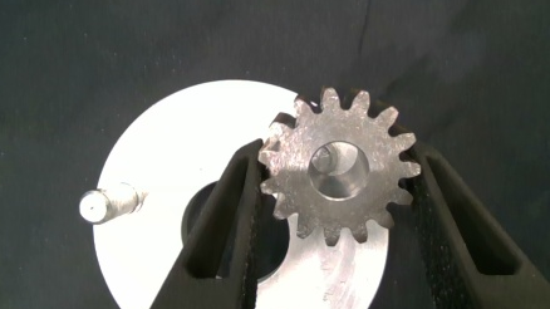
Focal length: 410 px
<question>Who's farther from the camera here, pixel (445, 185) or the white disc at (145, 265)? Return JSON.</question>
<answer>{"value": "white disc at (145, 265)"}</answer>
<question>How far off is pixel (489, 102) from whoever took this picture (millimeters)? Return JSON.</question>
<answer>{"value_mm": 171}</answer>
<question>What's the range from the camera to pixel (283, 160) (millimeters)? Return JSON.</question>
<answer>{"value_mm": 104}</answer>
